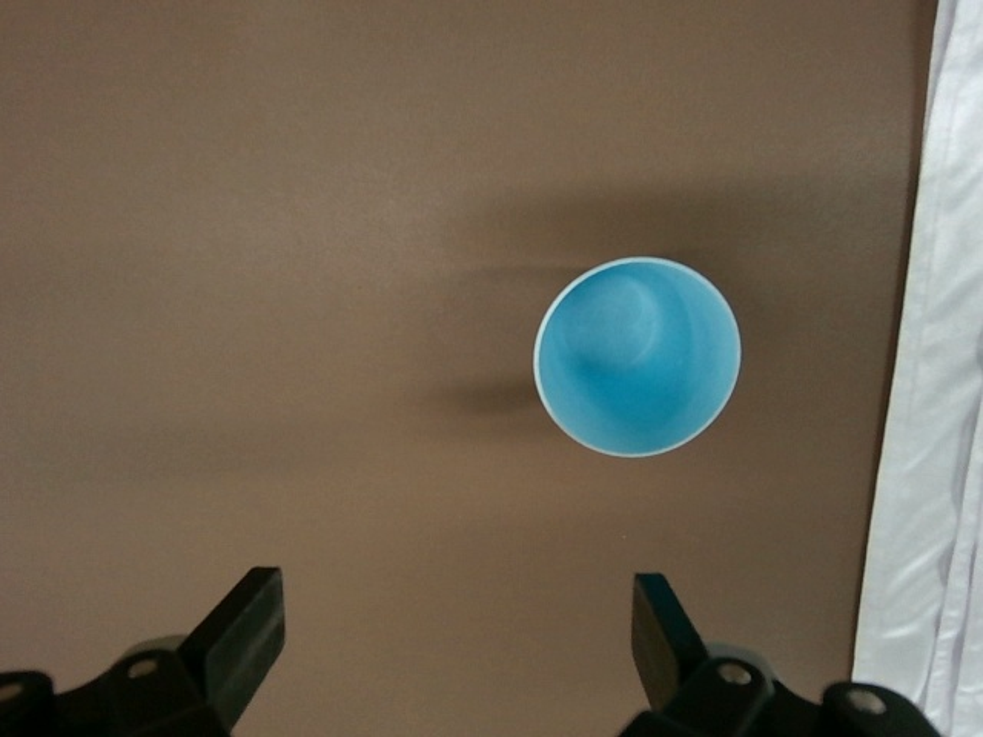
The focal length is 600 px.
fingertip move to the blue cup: Right: 8.2 cm, up: 5.6 cm, forward: 14.8 cm.
